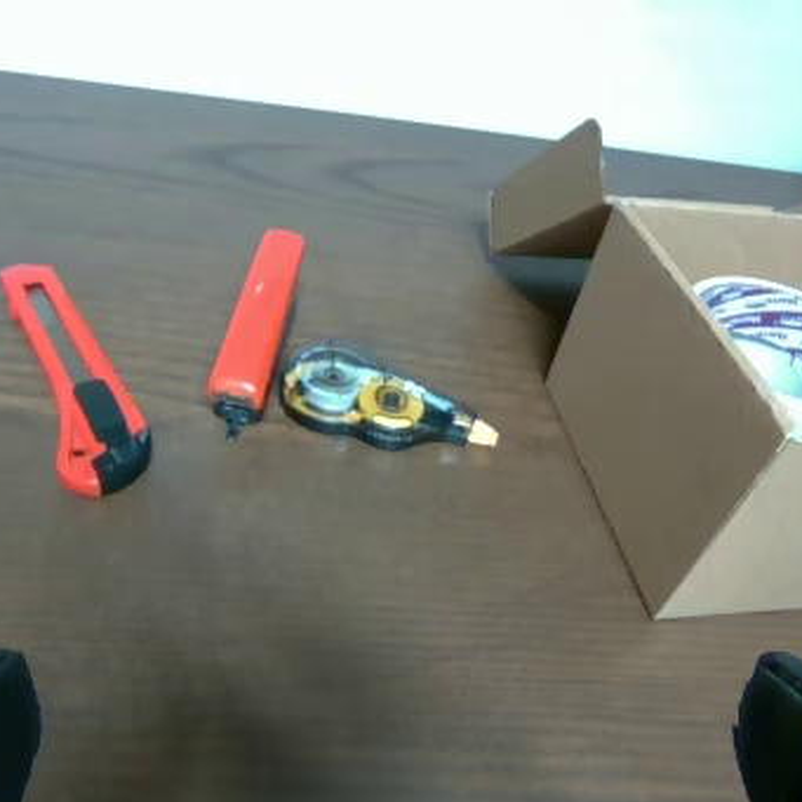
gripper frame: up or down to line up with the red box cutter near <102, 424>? down
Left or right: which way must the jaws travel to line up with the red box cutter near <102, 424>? left
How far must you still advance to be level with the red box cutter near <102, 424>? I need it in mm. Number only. 191
